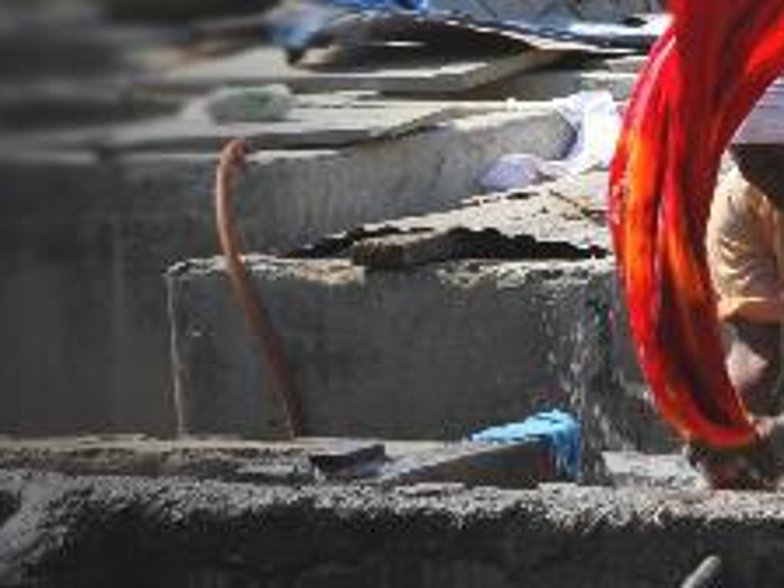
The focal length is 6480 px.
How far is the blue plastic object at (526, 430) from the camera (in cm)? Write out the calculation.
Edge pixels: (473, 432), (580, 475)
Actual span ≈ 22.3 cm
Span in the image = √((580 - 473)² + (475 - 432)²) = 115 px
Distance from the camera = focal length · actual span / span in the image = 6480 · 22.3 / 115 = 1256.6 cm
